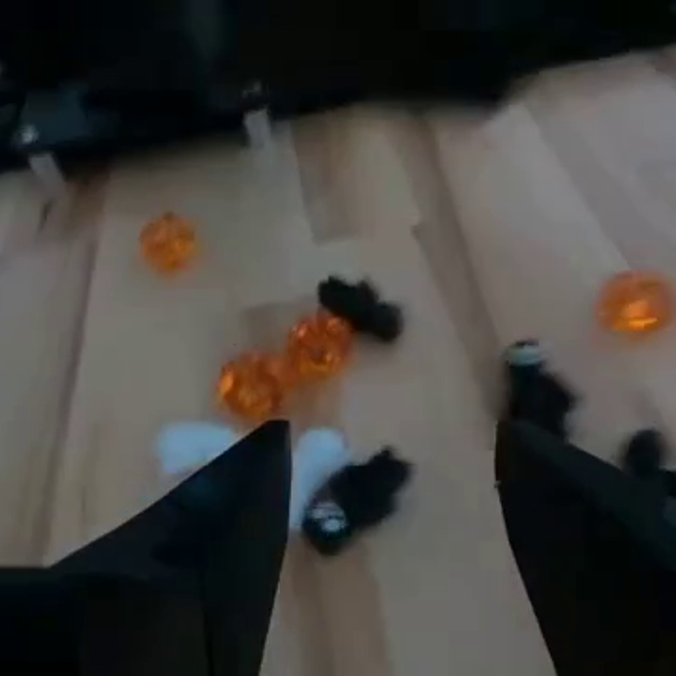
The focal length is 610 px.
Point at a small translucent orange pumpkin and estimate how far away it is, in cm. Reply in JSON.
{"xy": [168, 235], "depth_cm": 24.6}
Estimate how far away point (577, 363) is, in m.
0.195
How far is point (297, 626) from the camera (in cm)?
15.4
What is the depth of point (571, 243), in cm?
22.9
